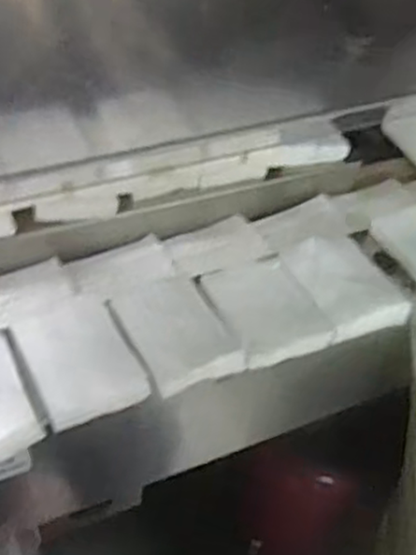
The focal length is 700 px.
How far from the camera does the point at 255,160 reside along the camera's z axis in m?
0.730

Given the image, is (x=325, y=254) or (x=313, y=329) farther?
(x=325, y=254)

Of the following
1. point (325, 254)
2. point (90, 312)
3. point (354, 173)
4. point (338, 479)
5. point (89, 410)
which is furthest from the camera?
point (338, 479)

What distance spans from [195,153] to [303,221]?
14.1cm

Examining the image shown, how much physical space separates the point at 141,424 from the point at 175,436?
53 millimetres

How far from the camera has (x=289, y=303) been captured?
58.6 centimetres

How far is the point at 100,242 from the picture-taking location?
68.4 centimetres

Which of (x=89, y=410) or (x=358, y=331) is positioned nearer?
(x=89, y=410)

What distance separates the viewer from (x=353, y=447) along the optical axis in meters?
1.266

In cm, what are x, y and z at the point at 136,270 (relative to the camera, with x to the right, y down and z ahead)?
(-6.9, -0.7, 67.3)

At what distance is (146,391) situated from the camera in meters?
0.510

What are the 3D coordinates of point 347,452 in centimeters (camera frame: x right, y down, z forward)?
(25.3, 31.8, 126.6)

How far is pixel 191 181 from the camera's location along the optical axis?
70.6 cm

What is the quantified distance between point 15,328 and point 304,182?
1.219 ft

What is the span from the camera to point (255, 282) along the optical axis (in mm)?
605

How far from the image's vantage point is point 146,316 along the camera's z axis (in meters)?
0.564

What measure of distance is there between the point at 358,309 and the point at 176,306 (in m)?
0.153

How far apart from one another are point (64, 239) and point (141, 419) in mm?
440

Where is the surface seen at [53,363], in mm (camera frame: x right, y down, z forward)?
(-110, 61, 493)

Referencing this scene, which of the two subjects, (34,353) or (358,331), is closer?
(34,353)

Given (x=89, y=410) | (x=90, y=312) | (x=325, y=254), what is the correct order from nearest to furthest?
(x=89, y=410), (x=90, y=312), (x=325, y=254)

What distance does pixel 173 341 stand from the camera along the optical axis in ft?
1.798

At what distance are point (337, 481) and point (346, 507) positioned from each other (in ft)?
0.162
